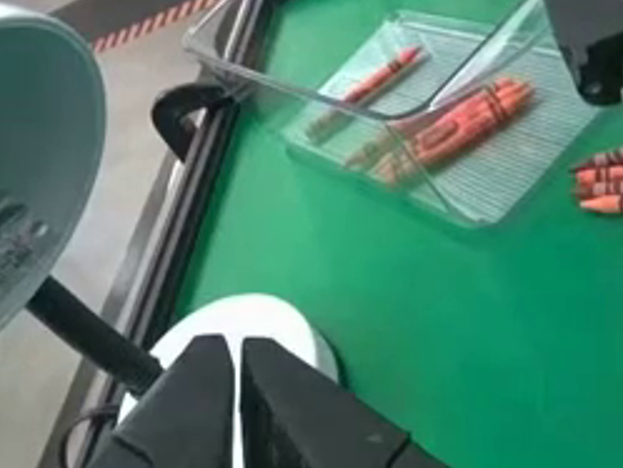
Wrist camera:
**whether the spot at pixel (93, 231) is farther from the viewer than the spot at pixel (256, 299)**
yes

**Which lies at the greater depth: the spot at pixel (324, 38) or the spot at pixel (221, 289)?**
The spot at pixel (324, 38).

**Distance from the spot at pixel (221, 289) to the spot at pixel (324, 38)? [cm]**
Best guess: 23.3 cm.

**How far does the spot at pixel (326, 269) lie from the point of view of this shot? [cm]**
Close to 47.6 cm.

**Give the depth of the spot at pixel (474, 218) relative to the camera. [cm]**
Approximately 44.5 cm.

